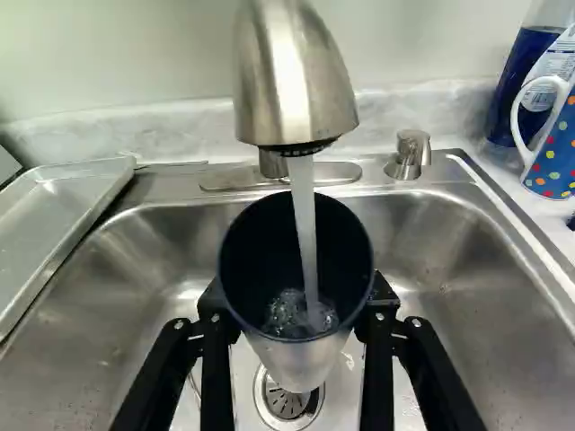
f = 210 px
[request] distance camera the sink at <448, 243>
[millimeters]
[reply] 314 millimeters
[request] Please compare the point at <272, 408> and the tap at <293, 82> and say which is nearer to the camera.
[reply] the tap at <293, 82>
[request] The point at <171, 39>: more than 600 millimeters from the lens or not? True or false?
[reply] false
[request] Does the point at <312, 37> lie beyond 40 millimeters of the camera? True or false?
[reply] true
